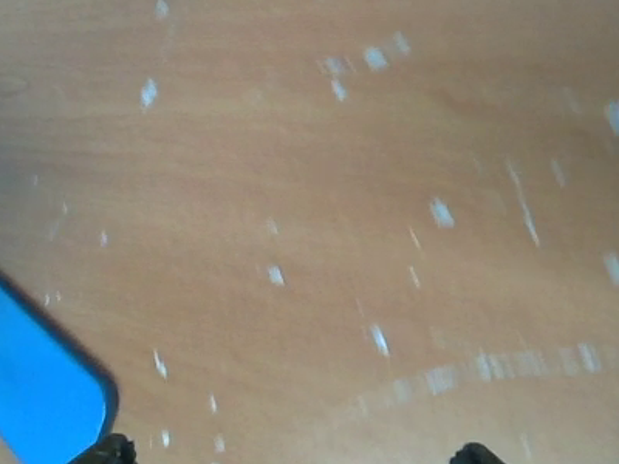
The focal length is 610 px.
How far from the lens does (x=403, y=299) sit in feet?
0.65

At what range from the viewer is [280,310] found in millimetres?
224

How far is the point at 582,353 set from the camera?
16.7 cm

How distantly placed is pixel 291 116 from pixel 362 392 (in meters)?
0.10

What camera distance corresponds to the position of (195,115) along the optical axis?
25.6 cm

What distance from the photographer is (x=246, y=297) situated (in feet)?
0.77

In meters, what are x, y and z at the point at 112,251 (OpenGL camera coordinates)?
(-0.092, -0.009, -0.280)

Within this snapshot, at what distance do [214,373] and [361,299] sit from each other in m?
0.07

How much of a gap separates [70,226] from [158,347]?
3.38 inches

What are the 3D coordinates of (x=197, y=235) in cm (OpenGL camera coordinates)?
(-4.7, -0.2, -25.0)

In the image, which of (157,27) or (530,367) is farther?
(157,27)

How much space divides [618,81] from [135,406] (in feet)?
0.73

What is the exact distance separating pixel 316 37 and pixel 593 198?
0.11 m

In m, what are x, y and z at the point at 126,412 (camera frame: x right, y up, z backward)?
(-0.083, -0.082, -0.267)

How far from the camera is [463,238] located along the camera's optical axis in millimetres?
188

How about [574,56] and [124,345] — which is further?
[124,345]

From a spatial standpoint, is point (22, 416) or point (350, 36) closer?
point (350, 36)

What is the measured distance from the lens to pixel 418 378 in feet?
0.63

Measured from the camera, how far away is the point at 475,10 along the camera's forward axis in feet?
0.63

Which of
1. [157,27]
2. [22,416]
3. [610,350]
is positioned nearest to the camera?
[610,350]

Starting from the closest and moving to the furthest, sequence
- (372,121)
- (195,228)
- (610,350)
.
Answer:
(610,350)
(372,121)
(195,228)

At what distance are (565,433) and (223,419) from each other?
12.6 cm

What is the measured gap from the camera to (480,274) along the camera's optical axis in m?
0.18
